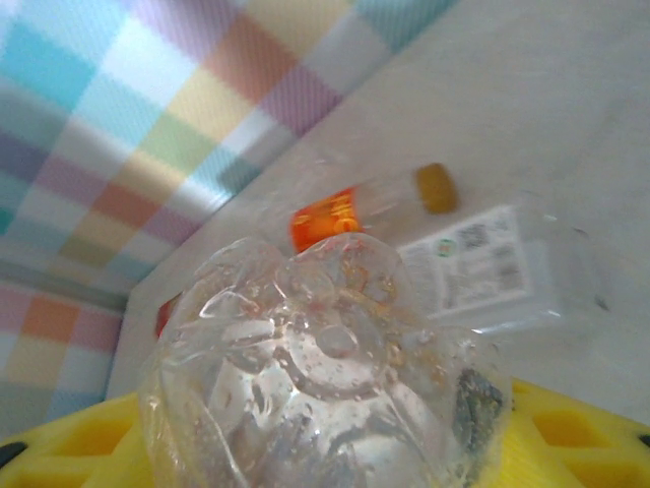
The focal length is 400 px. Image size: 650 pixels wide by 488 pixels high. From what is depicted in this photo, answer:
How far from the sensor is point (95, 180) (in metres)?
0.629

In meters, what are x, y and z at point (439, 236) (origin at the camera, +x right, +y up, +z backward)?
(0.081, 0.006, -0.270)

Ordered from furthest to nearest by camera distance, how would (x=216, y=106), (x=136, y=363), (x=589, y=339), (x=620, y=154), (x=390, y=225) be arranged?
1. (x=136, y=363)
2. (x=216, y=106)
3. (x=390, y=225)
4. (x=620, y=154)
5. (x=589, y=339)

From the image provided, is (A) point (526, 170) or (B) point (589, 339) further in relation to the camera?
(A) point (526, 170)

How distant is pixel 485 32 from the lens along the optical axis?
1.278ft

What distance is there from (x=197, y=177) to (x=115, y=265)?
0.322 meters

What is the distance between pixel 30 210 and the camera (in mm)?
674

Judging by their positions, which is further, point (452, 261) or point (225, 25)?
point (225, 25)

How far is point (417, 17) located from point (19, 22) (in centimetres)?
44.9

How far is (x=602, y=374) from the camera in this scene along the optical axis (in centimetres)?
21.9

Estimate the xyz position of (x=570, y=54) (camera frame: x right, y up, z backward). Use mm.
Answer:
(197, 151, -312)

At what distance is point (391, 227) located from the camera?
35.5 cm

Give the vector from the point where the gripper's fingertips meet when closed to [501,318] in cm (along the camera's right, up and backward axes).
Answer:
(9.9, -0.6, -12.8)

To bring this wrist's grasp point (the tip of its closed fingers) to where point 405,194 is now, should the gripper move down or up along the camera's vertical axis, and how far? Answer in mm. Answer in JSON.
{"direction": "up", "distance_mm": 79}

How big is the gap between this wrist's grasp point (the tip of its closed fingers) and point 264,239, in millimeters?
459

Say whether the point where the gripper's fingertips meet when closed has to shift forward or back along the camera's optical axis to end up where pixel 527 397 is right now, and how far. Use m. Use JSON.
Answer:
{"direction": "back", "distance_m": 0.017}

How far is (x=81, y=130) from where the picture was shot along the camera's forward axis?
21.88 inches

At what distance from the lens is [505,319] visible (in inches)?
8.64

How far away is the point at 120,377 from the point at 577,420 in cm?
80.5

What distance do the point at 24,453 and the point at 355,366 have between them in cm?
5.3

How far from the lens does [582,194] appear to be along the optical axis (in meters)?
0.264

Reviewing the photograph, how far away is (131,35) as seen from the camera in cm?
45.9

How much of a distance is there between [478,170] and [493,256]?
12.2cm

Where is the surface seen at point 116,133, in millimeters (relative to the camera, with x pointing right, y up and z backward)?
(-290, 159, -564)

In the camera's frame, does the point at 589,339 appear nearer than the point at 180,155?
Yes

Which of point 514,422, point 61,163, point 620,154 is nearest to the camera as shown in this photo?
point 514,422

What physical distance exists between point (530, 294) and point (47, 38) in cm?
55.7
